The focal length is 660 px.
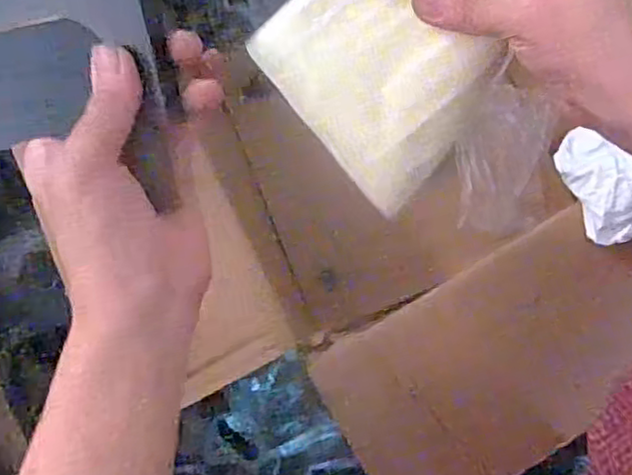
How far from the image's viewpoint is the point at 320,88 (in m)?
0.337

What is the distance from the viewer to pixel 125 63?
0.998 ft

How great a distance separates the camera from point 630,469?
45.3 centimetres

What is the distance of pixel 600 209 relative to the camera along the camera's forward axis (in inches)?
21.90

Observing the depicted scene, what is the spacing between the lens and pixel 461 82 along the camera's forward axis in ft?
1.103

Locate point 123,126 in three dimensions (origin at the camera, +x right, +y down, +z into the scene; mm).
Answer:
(-86, -52, 305)

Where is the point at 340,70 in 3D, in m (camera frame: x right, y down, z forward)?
(0.014, -0.088, 0.333)

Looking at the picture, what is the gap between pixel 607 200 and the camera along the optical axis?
552 millimetres

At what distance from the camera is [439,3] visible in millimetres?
308

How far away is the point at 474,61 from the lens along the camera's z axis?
0.333 meters

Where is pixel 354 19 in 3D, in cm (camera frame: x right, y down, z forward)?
(2.0, -11.2, 32.3)

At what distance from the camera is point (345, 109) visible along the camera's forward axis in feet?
1.111
